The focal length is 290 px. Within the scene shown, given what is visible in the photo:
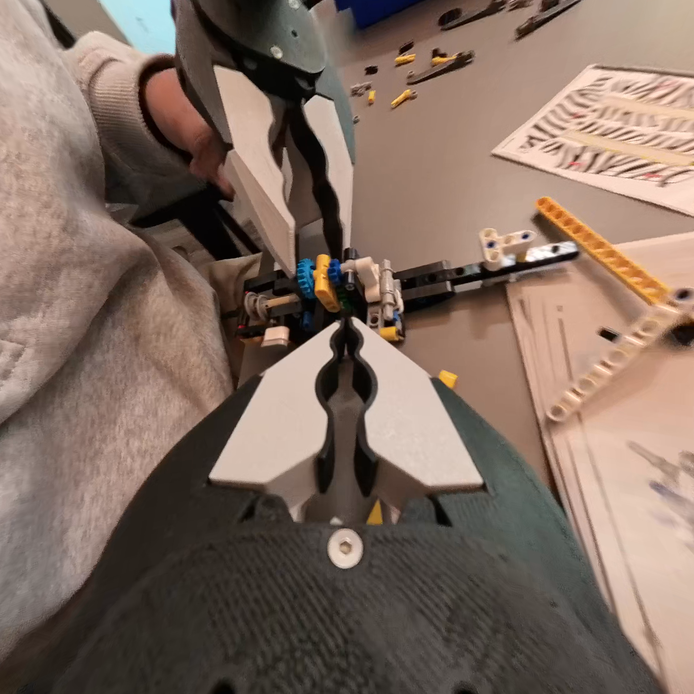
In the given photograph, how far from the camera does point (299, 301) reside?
174mm

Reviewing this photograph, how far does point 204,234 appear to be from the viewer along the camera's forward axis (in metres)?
0.438

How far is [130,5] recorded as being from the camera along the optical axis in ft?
9.757

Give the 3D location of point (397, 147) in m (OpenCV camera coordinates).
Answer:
(0.046, -0.182, 0.266)

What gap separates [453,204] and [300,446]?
0.702ft

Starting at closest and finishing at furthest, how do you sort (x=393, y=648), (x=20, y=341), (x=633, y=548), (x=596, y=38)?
(x=393, y=648) → (x=633, y=548) → (x=20, y=341) → (x=596, y=38)

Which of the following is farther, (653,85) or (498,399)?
(653,85)

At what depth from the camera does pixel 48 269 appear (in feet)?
0.520

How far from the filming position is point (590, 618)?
0.149ft

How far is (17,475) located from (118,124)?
238 mm

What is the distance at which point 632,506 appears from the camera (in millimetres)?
107

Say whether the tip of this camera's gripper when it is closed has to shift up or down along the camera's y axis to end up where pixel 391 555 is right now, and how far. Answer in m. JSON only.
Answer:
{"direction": "down", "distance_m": 0.050}

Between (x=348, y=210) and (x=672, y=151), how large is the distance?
0.641 ft

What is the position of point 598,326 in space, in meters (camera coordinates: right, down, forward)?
(0.126, -0.010, 0.146)

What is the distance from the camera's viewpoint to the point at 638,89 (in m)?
0.200

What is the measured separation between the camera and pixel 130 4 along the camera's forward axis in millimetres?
2971

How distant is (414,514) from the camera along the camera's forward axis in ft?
0.190

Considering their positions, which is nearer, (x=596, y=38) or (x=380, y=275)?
(x=380, y=275)

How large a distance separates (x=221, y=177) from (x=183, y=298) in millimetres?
120

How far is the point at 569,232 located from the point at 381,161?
17.4cm

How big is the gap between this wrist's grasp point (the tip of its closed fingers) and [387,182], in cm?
16.5

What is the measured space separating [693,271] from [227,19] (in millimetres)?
256

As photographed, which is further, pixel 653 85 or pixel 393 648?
pixel 653 85

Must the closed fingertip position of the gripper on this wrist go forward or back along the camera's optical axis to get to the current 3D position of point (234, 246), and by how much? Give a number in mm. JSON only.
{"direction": "forward", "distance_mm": 328}

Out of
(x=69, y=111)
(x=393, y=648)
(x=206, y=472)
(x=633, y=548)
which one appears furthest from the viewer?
(x=69, y=111)

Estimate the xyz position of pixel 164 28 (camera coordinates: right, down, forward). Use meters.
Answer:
(-2.015, -3.525, 3.217)

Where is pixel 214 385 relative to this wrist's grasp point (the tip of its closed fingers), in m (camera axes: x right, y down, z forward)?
(-0.100, 0.043, 0.067)
